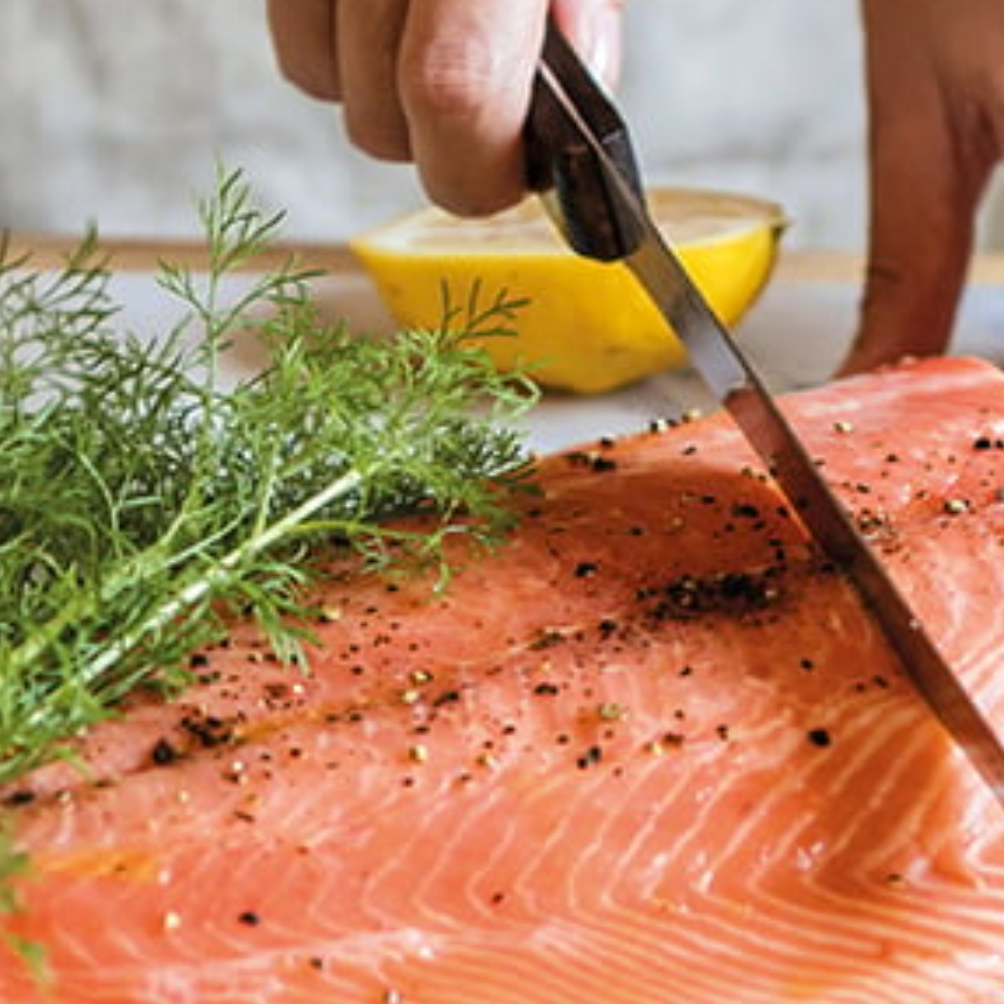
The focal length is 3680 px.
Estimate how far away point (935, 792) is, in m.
0.604
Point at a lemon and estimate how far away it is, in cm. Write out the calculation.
Location: (571, 288)
Opposite edges: (379, 288), (767, 274)
Apparent size = sqrt((767 - 379)^2 + (288 - 274)^2) = 388 px
Real size: about 8.2 cm
Distance = focal length * real size / apparent size = 3680 * 8.2 / 388 = 77.8 cm
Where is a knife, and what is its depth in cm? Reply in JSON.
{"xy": [627, 232], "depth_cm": 67.9}
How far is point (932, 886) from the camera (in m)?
0.600
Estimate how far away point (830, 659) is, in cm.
61.6
